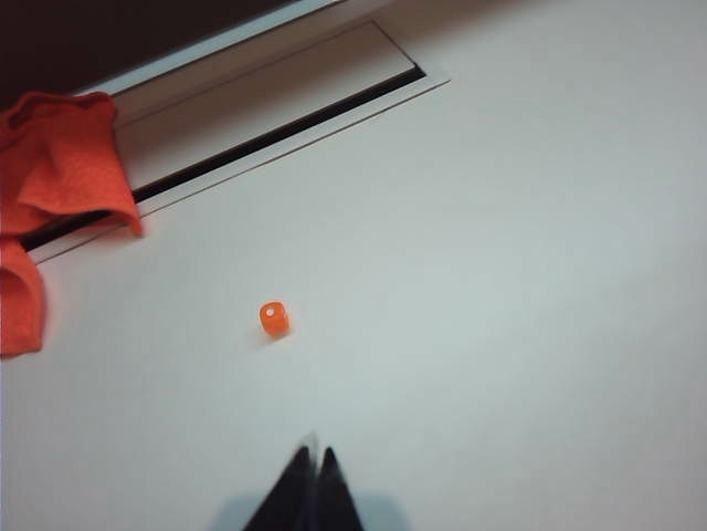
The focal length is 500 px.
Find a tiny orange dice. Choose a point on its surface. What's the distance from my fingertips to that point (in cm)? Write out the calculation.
Where the fingertips would meet: at (313, 468), depth ≈ 9.5 cm
Tiny orange dice: at (273, 315), depth ≈ 24.7 cm
Ahead = object depth − fingertip depth = 24.7 − 9.5 = 15.2 cm
Right of the fingertips ≈ -3.5 cm
Down from the fingertips ≈ -1.4 cm
Total distance = √(ahead² + right² + down²) = √(15.2² + (-3.5)² + (-1.4)²) = 15.7 cm
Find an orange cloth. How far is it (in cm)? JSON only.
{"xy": [60, 163], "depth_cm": 32.2}
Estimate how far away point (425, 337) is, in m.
0.24
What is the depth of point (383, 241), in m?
0.28
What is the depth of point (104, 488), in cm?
22.5
